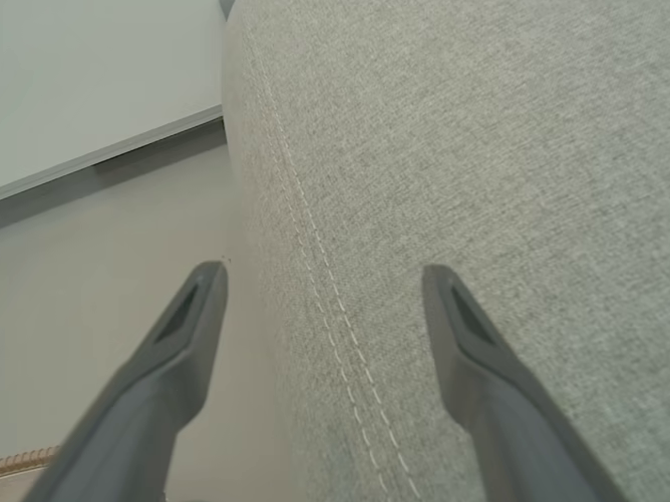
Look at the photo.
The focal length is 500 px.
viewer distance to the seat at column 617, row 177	5.4 in
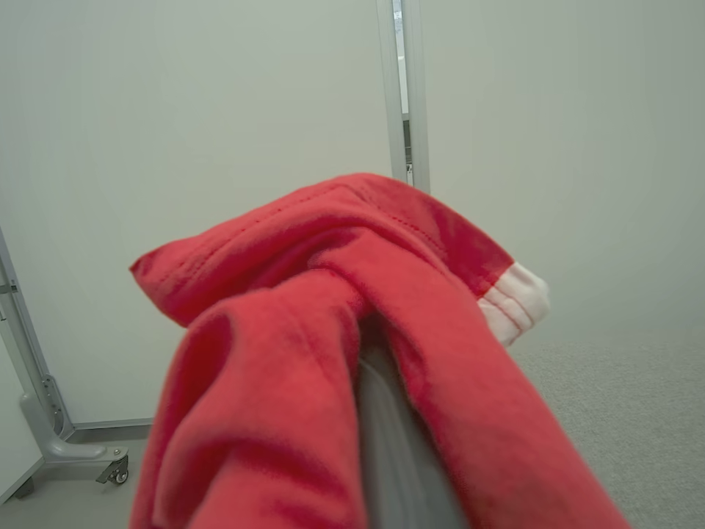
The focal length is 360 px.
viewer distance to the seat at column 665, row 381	16.7 in
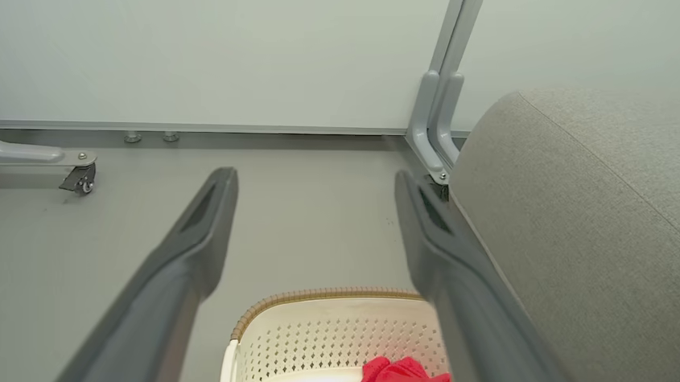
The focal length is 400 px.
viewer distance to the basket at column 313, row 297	18.9 in
